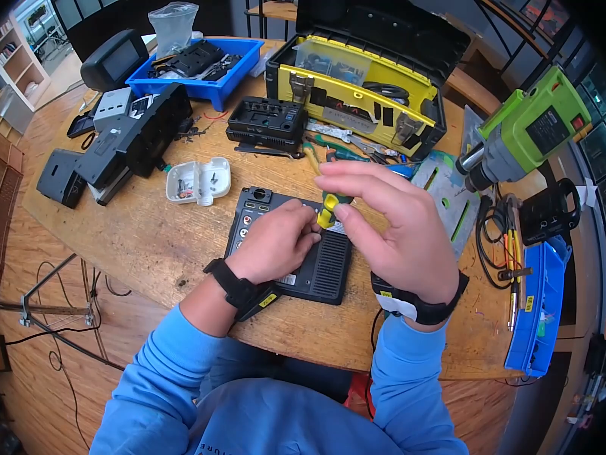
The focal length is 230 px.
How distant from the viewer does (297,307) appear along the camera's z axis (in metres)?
0.355

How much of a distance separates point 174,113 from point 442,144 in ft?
2.131

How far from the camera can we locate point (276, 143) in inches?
16.05

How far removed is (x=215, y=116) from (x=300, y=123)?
199 mm

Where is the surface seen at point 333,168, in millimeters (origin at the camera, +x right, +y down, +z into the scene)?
(28, -53, 202)

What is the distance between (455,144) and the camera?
1.717 feet

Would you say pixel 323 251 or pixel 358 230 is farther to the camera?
pixel 323 251

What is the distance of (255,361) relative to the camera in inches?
19.19

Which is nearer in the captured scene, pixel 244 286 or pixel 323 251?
pixel 244 286

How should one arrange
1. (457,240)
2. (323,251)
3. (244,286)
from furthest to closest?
(457,240) → (323,251) → (244,286)

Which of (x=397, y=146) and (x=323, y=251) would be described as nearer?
(x=323, y=251)

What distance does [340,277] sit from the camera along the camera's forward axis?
1.120ft

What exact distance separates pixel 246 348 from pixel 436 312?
1.451ft

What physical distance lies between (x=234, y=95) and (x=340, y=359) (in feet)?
1.899

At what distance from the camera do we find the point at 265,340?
1.098 ft

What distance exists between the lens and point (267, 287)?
285 millimetres

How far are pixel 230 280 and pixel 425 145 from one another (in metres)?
0.421

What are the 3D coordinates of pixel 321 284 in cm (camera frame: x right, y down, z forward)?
(2.7, 8.4, 33.6)

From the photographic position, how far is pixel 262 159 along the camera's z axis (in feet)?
1.393

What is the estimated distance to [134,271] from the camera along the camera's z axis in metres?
0.338

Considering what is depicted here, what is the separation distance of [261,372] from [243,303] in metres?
0.364

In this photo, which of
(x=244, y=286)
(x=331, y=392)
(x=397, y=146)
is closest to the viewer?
(x=244, y=286)

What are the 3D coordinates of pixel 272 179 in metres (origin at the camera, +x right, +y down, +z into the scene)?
(-0.054, -0.087, 0.414)
